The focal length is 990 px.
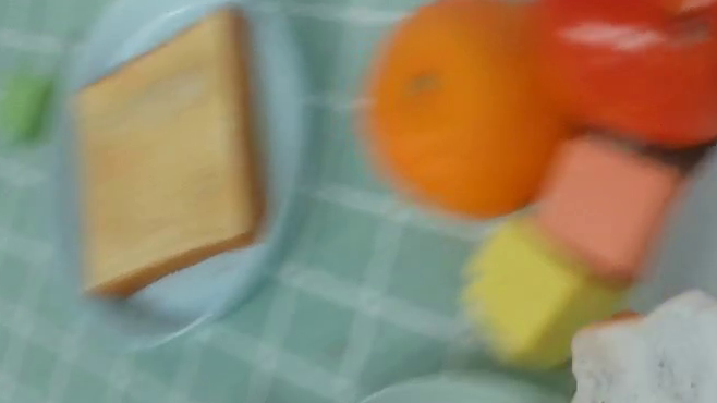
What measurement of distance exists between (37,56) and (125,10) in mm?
114

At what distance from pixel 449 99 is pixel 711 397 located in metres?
0.22

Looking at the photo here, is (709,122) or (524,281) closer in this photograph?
(709,122)

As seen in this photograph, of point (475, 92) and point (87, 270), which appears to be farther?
point (87, 270)

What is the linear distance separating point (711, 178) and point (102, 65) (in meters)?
0.36

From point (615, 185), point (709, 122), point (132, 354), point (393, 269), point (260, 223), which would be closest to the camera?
point (709, 122)

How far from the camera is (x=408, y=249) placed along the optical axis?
1.305 feet

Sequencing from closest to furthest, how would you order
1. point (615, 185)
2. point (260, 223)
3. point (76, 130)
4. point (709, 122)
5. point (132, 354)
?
point (709, 122)
point (615, 185)
point (260, 223)
point (132, 354)
point (76, 130)

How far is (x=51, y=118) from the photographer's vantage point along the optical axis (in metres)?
0.61

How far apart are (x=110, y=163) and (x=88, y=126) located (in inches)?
1.28

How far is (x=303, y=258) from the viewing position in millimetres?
438

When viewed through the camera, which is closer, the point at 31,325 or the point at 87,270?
the point at 87,270

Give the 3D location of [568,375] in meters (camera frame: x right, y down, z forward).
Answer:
(0.072, 0.060, 0.334)

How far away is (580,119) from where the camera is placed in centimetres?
31.5

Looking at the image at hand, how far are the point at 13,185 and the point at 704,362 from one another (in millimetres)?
570

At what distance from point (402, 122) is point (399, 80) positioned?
15 mm

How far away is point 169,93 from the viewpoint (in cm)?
49.9

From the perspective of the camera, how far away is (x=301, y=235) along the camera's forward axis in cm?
44.2

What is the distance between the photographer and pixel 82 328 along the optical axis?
0.55m

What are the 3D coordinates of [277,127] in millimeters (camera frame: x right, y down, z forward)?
(-37, -33, 456)

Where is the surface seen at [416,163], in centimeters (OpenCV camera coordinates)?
(2.0, -1.3, 33.8)

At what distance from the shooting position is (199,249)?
0.46 m

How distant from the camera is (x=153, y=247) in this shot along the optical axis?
48.3cm
